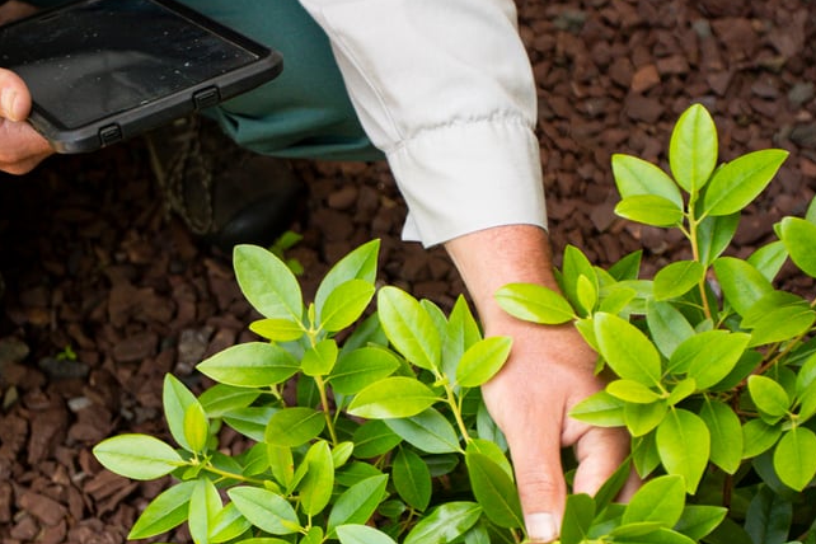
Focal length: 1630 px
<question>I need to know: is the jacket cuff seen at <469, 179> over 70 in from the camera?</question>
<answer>No</answer>
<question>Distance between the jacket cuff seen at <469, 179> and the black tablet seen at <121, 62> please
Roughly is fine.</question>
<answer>11 in</answer>
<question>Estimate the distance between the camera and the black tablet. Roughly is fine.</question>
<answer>42 in</answer>
